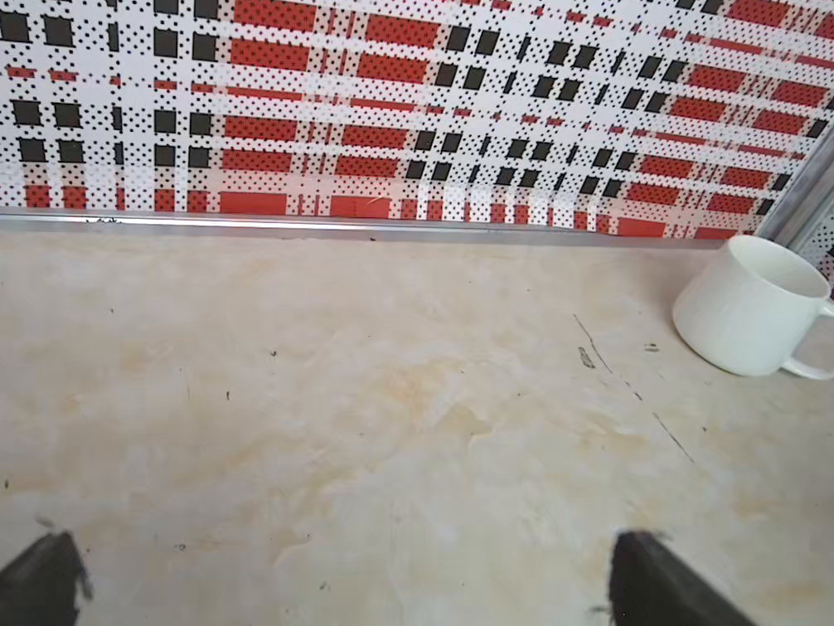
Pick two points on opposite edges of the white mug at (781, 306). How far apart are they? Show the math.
Real size ≈ 11.0 cm
Opposite edges: (728, 371), (814, 268)
Size in pixels = √((814 − 728)² + (371 − 268)²) = 134 px
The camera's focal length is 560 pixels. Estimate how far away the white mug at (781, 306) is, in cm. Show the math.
Distance = focal length × real size ÷ size in pixels = 560 × 11.0 ÷ 134 = 46.0 cm
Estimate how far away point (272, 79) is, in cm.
49.8
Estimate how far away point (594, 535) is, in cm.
34.7
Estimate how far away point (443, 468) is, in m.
0.362
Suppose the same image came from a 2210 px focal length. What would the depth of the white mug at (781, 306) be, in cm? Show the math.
Distance = focal length × real size ÷ size in pixels = 2210 × 11.0 ÷ 134 = 181.4 cm
